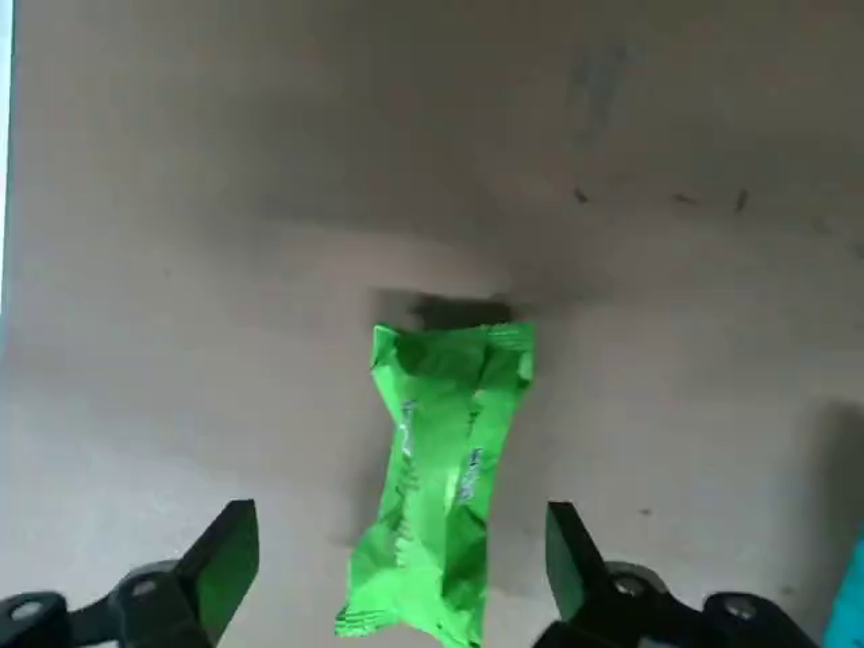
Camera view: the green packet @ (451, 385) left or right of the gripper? right
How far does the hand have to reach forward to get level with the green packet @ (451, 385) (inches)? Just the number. 1.0
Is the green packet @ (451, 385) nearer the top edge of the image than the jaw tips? yes
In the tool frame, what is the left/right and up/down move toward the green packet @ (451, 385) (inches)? right 0.6, up 1.3
